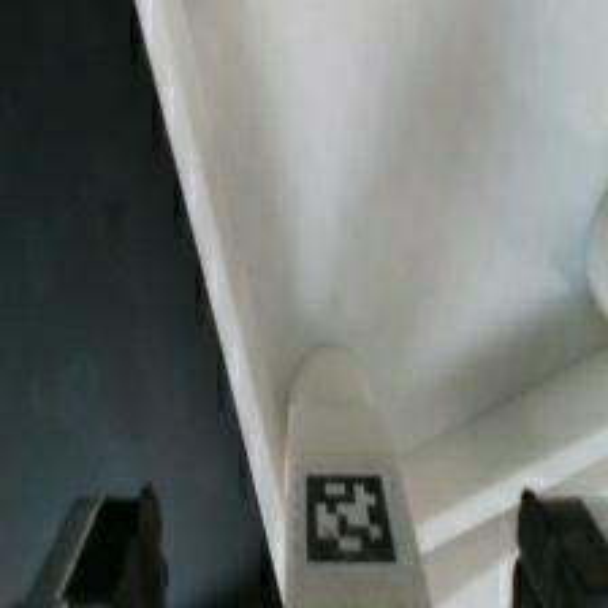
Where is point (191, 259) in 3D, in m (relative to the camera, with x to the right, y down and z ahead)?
(-0.043, -0.008, 0.158)

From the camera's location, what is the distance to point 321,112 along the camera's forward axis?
0.147m

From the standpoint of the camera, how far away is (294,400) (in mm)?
164

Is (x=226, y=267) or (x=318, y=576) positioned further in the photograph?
(x=226, y=267)

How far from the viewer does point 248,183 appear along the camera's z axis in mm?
151

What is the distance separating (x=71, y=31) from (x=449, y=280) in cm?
14.0

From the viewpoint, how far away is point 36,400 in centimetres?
16.7

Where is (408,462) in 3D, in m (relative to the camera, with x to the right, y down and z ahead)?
(0.040, 0.037, 0.171)

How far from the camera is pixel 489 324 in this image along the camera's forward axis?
0.531 feet

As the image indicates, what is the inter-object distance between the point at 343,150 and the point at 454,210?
42 millimetres

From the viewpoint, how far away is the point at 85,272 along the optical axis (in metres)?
0.159

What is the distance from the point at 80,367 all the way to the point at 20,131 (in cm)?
5.2

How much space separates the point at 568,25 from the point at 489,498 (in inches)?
3.70

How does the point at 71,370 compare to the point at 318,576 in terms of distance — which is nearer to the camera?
the point at 318,576

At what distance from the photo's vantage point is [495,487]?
0.497 feet

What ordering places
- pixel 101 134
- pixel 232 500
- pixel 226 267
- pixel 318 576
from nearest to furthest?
1. pixel 318 576
2. pixel 226 267
3. pixel 101 134
4. pixel 232 500

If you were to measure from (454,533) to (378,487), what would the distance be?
5.8 cm

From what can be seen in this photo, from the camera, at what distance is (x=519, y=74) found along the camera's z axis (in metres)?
0.146

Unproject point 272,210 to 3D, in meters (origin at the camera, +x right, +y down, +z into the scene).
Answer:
(-0.013, -0.018, 0.153)

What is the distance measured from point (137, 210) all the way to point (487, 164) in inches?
4.91

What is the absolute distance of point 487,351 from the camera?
0.164 meters

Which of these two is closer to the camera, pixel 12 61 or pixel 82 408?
pixel 12 61

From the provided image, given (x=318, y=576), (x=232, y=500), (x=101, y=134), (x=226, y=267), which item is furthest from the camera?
(x=232, y=500)
